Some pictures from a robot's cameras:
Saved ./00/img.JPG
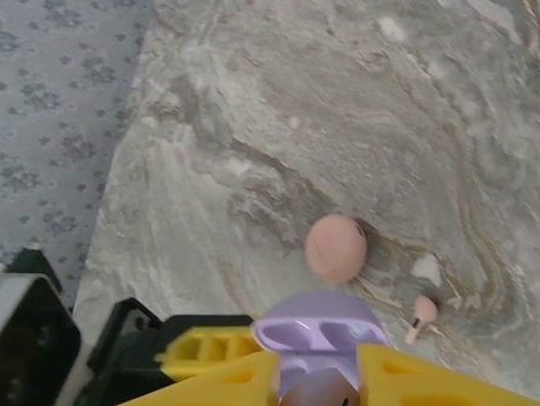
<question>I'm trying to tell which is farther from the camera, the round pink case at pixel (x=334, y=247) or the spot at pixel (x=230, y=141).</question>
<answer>Measured from the camera, the farther of the round pink case at pixel (x=334, y=247) and the spot at pixel (x=230, y=141) is the spot at pixel (x=230, y=141).</answer>
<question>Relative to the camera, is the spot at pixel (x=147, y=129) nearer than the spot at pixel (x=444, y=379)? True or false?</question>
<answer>False</answer>
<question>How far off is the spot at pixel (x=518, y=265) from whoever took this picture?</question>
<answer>The spot at pixel (x=518, y=265) is at a depth of 25.0 cm.</answer>
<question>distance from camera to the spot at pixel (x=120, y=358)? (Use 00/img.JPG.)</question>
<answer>In camera coordinates, the spot at pixel (x=120, y=358) has a depth of 19.1 cm.</answer>
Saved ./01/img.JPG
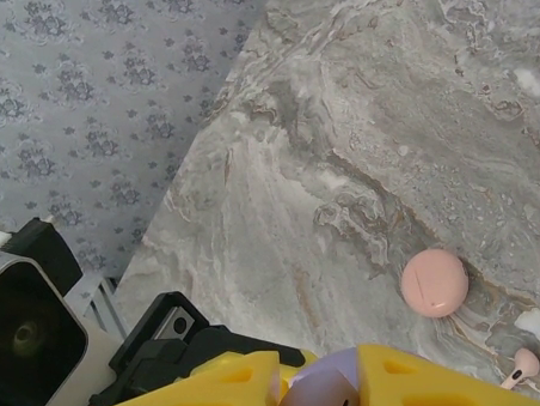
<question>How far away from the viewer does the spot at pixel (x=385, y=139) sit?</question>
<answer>In camera coordinates, the spot at pixel (x=385, y=139) has a depth of 42.6 cm.</answer>
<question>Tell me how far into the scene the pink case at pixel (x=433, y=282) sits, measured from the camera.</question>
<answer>The distance between the lens and the pink case at pixel (x=433, y=282) is 32.4 cm.</answer>
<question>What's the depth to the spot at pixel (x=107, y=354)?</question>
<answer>The estimated depth of the spot at pixel (x=107, y=354) from the camera is 16.9 cm.</answer>
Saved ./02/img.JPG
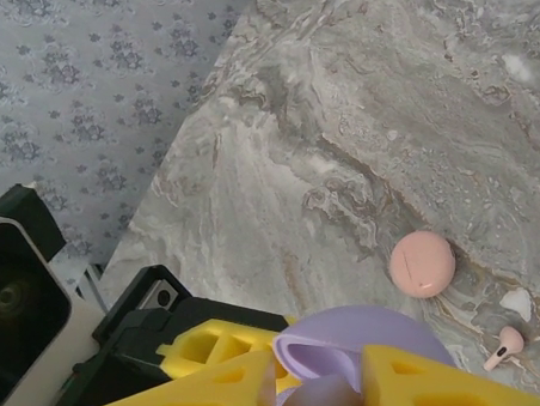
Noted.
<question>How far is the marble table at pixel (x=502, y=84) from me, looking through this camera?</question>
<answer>The scene depth at the marble table at pixel (x=502, y=84) is 34.7 cm.</answer>
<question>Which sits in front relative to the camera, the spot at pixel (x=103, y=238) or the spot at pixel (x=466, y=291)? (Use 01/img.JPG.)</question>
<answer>Comparing the spot at pixel (x=103, y=238) and the spot at pixel (x=466, y=291), the smaller distance from the camera belongs to the spot at pixel (x=466, y=291).</answer>
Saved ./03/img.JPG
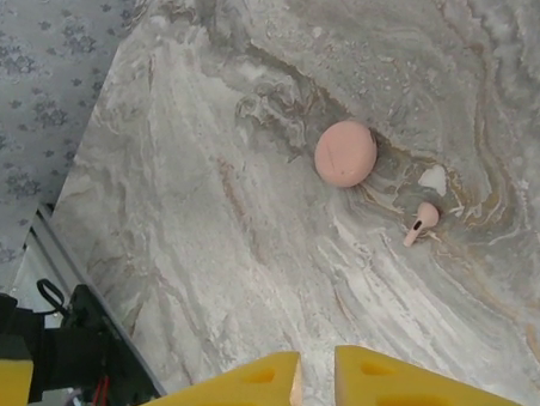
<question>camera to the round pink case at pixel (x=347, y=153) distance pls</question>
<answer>The round pink case at pixel (x=347, y=153) appears at a camera distance of 33.3 cm.</answer>
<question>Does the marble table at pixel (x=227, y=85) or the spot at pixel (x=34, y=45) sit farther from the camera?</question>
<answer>Of the marble table at pixel (x=227, y=85) and the spot at pixel (x=34, y=45), the more distant from the viewpoint is the spot at pixel (x=34, y=45).</answer>
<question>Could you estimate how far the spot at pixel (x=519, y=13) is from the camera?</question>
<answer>From the lens, the spot at pixel (x=519, y=13) is about 28.0 cm away.</answer>
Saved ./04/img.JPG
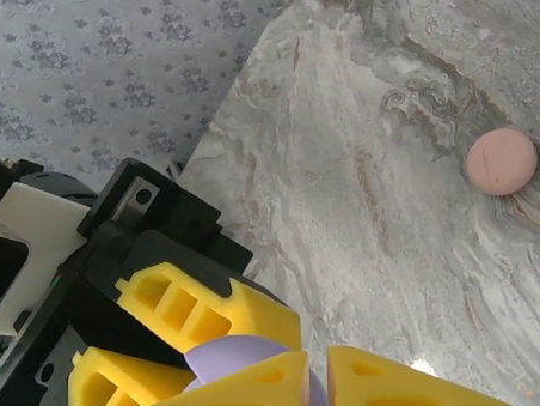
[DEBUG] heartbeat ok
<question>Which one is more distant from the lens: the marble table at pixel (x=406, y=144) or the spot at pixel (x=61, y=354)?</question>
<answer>Between the marble table at pixel (x=406, y=144) and the spot at pixel (x=61, y=354), the object deeper in the scene is the marble table at pixel (x=406, y=144).</answer>
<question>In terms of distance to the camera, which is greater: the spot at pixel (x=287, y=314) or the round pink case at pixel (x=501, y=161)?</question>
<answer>Comparing how far the spot at pixel (x=287, y=314) and the round pink case at pixel (x=501, y=161) are from the camera, the farther is the round pink case at pixel (x=501, y=161).</answer>
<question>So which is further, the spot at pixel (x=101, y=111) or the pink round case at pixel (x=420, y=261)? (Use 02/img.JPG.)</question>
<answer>Of the spot at pixel (x=101, y=111) and the pink round case at pixel (x=420, y=261), the camera is farther from the spot at pixel (x=101, y=111).</answer>
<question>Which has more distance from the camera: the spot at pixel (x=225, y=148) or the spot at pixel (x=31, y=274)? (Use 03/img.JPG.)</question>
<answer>In terms of distance to the camera, between the spot at pixel (x=31, y=274) and the spot at pixel (x=225, y=148) the larger belongs to the spot at pixel (x=31, y=274).</answer>
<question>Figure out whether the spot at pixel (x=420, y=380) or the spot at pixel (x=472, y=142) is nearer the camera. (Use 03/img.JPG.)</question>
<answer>From the camera's viewpoint, the closer of the spot at pixel (x=472, y=142) and the spot at pixel (x=420, y=380) is the spot at pixel (x=420, y=380).</answer>
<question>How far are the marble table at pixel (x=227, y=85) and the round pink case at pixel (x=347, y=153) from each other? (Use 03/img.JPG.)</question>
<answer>The actual distance between the marble table at pixel (x=227, y=85) and the round pink case at pixel (x=347, y=153) is close to 19.4 cm.</answer>
